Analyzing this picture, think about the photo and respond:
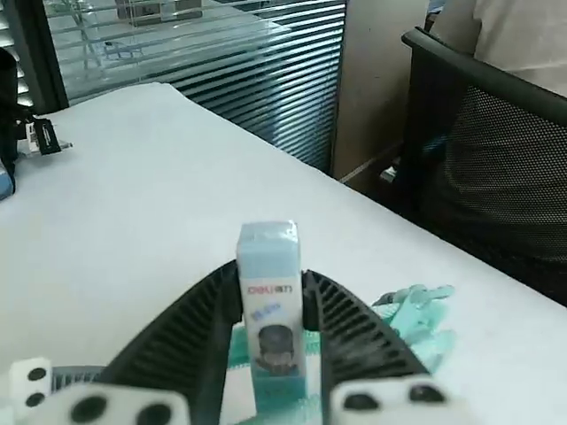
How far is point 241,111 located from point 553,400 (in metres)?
0.762

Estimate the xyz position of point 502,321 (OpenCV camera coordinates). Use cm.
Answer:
(21.8, 11.2, 39.3)

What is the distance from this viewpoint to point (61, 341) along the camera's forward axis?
13.45 inches

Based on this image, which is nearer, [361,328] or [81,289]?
[361,328]

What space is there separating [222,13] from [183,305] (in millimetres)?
774

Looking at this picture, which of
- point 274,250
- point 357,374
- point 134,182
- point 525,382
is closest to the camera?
point 357,374

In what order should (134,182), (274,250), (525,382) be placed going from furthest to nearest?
1. (134,182)
2. (525,382)
3. (274,250)

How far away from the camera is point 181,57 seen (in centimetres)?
75.5

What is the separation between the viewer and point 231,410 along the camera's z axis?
1.013 feet

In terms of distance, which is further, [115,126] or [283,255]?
[115,126]

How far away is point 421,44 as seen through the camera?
532 millimetres

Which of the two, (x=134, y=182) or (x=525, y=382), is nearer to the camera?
(x=525, y=382)

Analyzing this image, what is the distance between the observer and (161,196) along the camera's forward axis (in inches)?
19.25

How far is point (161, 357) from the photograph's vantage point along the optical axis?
92mm

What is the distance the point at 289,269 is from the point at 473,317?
0.338 meters

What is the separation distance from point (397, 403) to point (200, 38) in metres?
0.792

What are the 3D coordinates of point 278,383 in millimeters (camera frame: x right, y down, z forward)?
(0, 61, 140)

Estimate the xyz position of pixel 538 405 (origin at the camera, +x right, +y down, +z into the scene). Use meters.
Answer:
(0.217, 0.166, 0.334)

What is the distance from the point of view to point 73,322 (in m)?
0.356

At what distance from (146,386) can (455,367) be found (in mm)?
341

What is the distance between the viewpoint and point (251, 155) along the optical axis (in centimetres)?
56.5

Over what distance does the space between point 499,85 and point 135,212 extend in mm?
447

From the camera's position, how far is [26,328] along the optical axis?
1.135 feet
